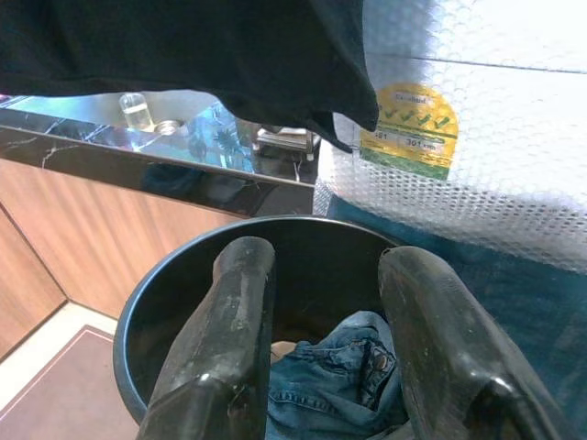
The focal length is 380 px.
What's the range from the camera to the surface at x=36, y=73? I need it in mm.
199 mm
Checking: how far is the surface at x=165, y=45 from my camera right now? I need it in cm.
18.1 cm
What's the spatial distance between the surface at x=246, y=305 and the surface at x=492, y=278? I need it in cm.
36.3 cm
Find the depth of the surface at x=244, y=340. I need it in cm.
5.9 cm
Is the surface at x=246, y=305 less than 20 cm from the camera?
yes
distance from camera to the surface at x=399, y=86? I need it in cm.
28.6 cm
